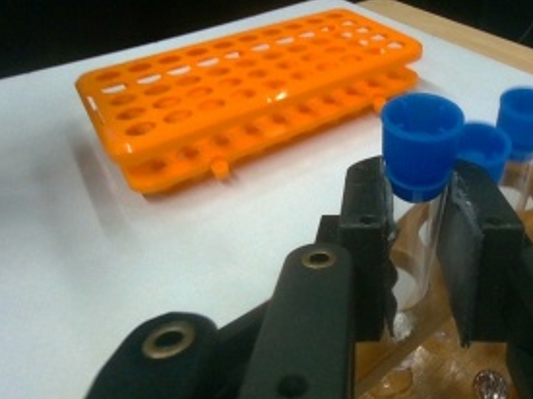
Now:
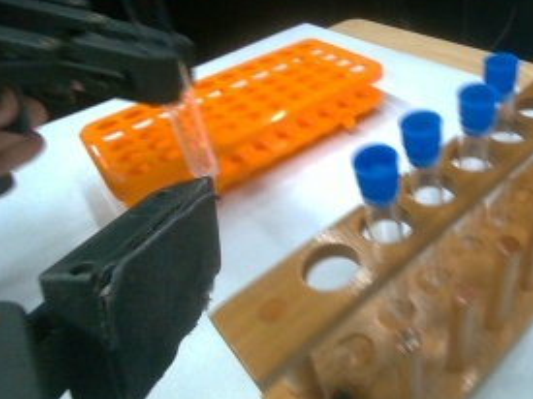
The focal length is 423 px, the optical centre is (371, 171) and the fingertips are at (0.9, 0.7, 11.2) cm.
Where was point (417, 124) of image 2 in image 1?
[526, 104]
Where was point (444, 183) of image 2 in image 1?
[531, 185]
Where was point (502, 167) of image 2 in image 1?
out of view
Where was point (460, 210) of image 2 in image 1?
out of view
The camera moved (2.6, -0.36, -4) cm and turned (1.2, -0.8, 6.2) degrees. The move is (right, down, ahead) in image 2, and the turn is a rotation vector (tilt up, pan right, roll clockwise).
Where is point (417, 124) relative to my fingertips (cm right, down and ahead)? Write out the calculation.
Same point in image 1: (526, 104)
Lens distortion: small
Without the rotation = (526, 104) rotated by (-1.2, 0.8, -6.2) degrees = (524, 96)
Parallax in x = 524 − 417 = 107 px
Pixels from centre = 524 − 371 = 153 px
Depth = (focal length × move right − pixels from centre × move ahead) / parallax = (423 × 2.6 − 153 × (-4)) / 107 = (1099.8 − (-612)) / 107 = 1711.8 / 107 = 16.0 cm
Right of the camera = (x − centre x) × depth / focal length = (417 − 371) × 16.0 / 423 = 1.7 cm
Down from the camera = (y − centre y) × depth / focal length = (124 − 171) × 16.0 / 423 = -1.8 cm
Offset = (right, down, depth) − fingertips = (1.7, -1.8, 16.0) − (0.9, 0.7, 11.2) = (0.8, -2.5, 4.8) cm
Between the fingers? no
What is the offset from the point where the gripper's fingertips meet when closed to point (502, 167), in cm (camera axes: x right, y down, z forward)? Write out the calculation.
Same point in image 1: out of view, so can't triangulate
Depth by eye ≈ 19.9 cm
Right of the camera = (x − centre x) × depth / focal length = (502 − 371) × 19.9 / 423 = 6.2 cm
Down from the camera = (y − centre y) × depth / focal length = (167 − 171) × 19.9 / 423 = -0.2 cm
Offset = (right, down, depth) − fingertips = (6.2, -0.2, 19.9) − (0.9, 0.7, 11.2) = (5.3, -0.9, 8.7) cm
Between the fingers? no
